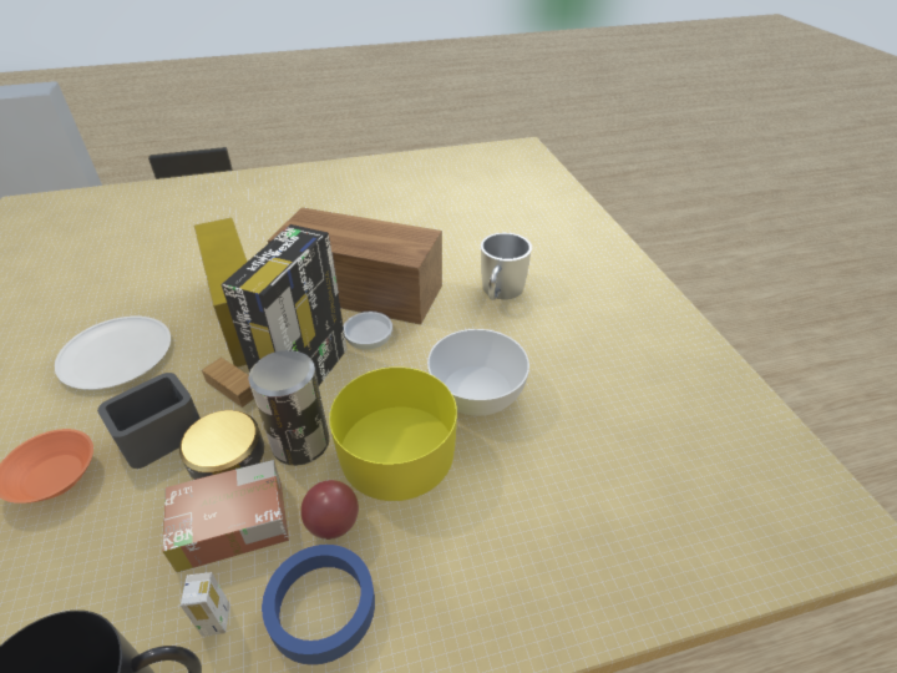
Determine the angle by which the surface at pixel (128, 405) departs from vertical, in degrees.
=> 0
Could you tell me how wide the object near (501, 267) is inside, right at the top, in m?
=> 0.069
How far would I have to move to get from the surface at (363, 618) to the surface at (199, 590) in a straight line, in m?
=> 0.138
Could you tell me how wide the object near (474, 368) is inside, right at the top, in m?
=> 0.119
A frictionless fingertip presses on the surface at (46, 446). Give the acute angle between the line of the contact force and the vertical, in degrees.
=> 51
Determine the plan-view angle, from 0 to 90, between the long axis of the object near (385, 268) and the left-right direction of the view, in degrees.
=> 18
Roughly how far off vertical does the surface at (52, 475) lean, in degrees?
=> 90
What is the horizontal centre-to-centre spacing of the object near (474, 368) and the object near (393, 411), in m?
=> 0.135
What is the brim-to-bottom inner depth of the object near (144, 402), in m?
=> 0.049
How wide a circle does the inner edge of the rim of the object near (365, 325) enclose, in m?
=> 0.062
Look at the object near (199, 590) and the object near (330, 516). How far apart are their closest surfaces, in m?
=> 0.088
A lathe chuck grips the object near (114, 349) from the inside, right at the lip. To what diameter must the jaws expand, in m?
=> 0.135
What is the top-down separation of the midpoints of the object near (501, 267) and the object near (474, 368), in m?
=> 0.224
